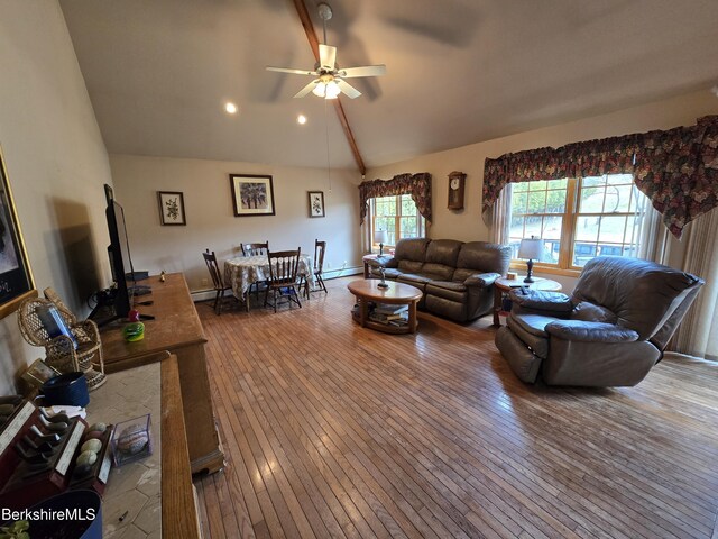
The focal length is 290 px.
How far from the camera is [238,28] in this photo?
3316mm

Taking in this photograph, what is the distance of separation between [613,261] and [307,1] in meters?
4.06

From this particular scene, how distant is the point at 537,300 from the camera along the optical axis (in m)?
2.83

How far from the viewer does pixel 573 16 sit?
2.41 metres

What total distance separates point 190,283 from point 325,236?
9.23 ft

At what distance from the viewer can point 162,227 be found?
4.89m

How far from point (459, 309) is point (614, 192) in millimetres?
2142

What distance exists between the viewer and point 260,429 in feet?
6.79

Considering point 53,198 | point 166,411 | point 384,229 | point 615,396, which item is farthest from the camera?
point 384,229

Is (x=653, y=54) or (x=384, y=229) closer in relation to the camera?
(x=653, y=54)

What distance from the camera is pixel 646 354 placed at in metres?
2.26

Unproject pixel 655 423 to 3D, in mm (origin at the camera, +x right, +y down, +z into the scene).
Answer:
(2056, 1069, 2023)

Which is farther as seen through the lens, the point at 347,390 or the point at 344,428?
the point at 347,390

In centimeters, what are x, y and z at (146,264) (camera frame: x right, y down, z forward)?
(-352, -8, 484)

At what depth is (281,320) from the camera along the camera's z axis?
419cm

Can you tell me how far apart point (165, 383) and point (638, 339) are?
309cm

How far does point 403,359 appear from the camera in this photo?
2971 mm

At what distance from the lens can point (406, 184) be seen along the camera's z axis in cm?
555

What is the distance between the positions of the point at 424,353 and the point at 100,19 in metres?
4.73

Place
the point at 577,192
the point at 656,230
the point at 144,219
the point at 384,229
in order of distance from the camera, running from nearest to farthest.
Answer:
1. the point at 656,230
2. the point at 577,192
3. the point at 144,219
4. the point at 384,229

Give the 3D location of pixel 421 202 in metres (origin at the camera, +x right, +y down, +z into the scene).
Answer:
(1.13, -1.22, 5.32)

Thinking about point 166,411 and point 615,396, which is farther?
point 615,396

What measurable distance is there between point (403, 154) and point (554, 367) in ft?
14.5
